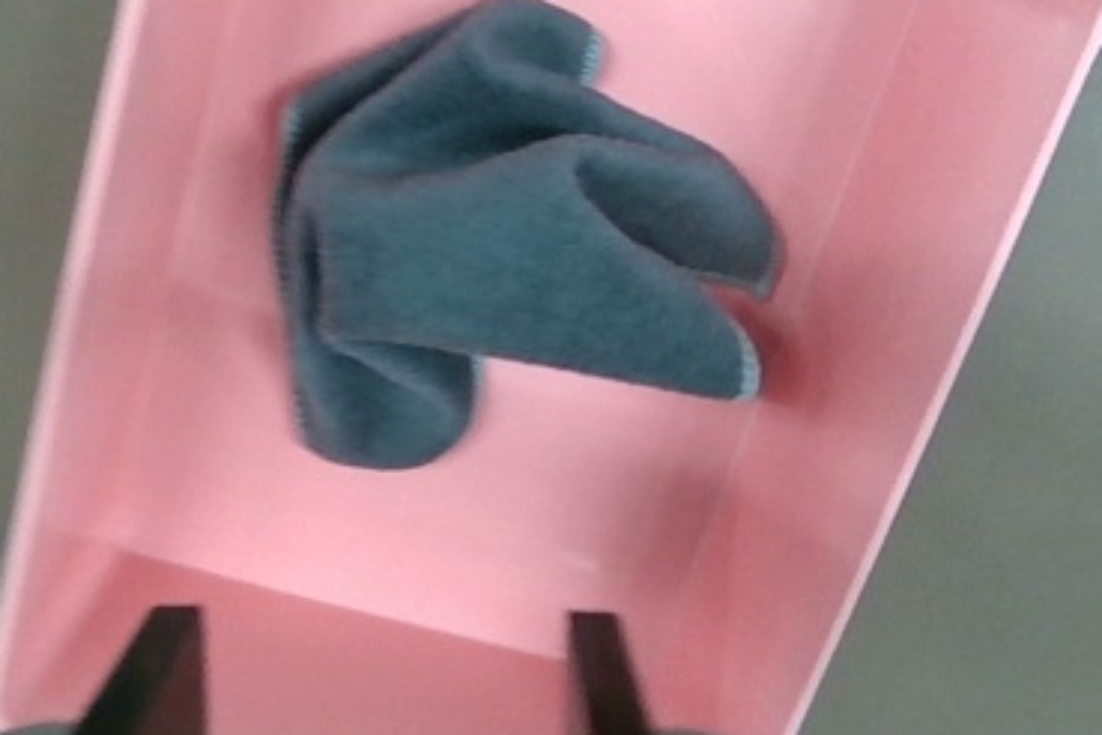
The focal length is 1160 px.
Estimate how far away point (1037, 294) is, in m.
0.423
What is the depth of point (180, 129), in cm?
37.1
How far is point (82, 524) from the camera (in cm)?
39.4
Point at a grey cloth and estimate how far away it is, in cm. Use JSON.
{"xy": [476, 210], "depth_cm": 34.3}
